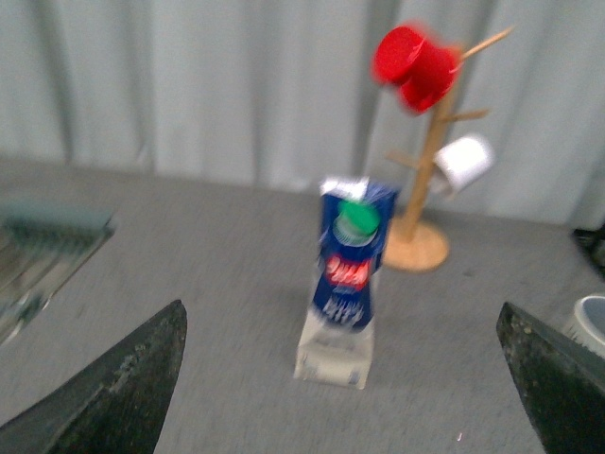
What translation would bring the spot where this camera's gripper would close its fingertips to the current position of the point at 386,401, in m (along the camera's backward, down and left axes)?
(-0.273, 0.149, -0.073)

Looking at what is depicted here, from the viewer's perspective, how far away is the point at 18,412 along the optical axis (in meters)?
0.34

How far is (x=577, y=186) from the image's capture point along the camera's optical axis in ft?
2.19

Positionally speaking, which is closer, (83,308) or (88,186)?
(83,308)

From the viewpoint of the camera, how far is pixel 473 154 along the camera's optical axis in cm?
50.9

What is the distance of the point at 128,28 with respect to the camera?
62.1 cm

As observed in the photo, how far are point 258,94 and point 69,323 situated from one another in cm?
45.3

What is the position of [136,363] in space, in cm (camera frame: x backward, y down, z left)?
(-7.3, 2.5, 3.2)

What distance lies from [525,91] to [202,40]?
51.7 cm

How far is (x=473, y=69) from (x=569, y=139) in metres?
0.21

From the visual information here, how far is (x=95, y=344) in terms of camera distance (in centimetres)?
40.3

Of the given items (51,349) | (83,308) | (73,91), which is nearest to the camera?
(51,349)

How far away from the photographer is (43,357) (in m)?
0.39

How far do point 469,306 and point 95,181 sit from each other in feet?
2.12

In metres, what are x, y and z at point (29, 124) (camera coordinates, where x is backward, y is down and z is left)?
(-0.726, -0.211, 0.530)

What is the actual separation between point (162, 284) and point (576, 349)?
469mm

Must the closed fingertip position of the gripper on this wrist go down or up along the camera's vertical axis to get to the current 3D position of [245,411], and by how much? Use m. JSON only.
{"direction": "down", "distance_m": 0.150}

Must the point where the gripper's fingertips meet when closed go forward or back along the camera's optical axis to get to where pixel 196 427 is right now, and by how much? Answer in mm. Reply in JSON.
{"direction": "forward", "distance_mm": 238}

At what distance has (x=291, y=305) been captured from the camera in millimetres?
468

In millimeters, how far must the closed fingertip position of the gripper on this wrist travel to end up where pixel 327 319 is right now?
228

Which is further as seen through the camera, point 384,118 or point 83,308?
point 384,118

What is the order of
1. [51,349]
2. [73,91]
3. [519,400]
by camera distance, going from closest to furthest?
[519,400] → [51,349] → [73,91]

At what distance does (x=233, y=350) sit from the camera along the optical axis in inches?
16.09

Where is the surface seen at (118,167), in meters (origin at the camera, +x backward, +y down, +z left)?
(-0.718, -0.125, 0.352)

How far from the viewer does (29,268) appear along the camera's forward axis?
0.50 m

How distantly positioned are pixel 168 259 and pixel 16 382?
21.2 cm

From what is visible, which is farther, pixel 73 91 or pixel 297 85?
pixel 73 91
